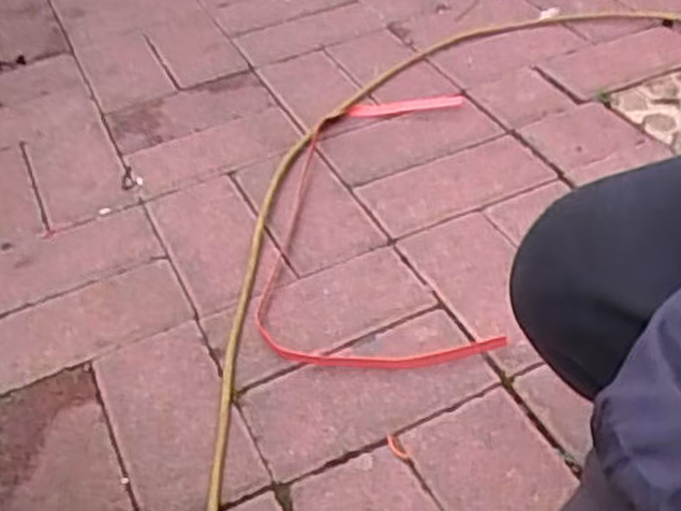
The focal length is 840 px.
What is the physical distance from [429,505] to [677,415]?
0.35 meters

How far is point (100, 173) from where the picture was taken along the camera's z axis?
3.030 ft

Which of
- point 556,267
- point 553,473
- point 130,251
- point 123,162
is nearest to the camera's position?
point 556,267

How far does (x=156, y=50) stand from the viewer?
110.8cm

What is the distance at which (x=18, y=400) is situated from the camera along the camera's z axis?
0.70 metres

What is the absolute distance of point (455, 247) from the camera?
79.5 centimetres

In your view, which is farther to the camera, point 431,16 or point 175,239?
point 431,16

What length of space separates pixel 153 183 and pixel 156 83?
20.2 cm

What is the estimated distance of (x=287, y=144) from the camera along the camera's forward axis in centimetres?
95.0

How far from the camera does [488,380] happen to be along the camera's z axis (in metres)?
0.67

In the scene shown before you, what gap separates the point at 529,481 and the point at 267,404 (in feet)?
0.69

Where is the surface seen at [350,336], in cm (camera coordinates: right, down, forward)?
(0.8, 6.9, 72.3)

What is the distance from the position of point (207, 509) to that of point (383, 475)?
0.13 meters

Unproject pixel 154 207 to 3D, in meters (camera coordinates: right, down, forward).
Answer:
(-0.193, -0.050, 0.881)

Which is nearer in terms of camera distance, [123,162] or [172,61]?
[123,162]

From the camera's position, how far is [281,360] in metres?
0.71

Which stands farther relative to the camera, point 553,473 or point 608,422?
point 553,473

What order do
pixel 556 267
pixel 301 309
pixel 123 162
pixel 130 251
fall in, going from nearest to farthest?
pixel 556 267 < pixel 301 309 < pixel 130 251 < pixel 123 162

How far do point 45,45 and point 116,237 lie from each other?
0.44m

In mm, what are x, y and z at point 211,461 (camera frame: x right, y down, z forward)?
(-97, 155, 641)

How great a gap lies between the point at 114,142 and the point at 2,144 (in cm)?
13.7

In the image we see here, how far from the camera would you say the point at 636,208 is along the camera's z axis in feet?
1.40

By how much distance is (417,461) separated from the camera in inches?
24.82
